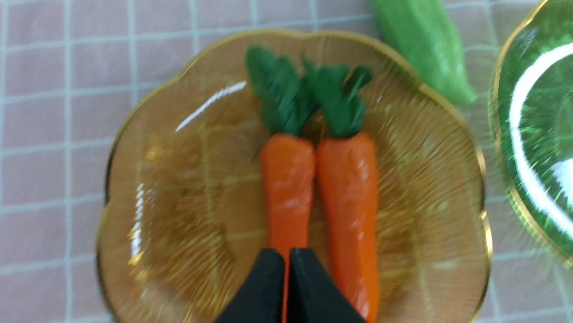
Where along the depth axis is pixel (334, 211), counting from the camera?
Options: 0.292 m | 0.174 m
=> 0.292 m
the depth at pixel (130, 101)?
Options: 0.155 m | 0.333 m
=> 0.333 m
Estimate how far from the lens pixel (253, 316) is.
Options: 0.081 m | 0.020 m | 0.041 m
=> 0.081 m
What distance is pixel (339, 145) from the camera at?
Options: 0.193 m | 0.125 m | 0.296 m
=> 0.296 m
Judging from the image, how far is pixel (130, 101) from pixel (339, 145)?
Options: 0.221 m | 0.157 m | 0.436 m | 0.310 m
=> 0.157 m
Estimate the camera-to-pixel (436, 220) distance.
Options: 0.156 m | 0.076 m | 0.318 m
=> 0.318 m
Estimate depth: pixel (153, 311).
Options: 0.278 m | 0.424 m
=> 0.278 m
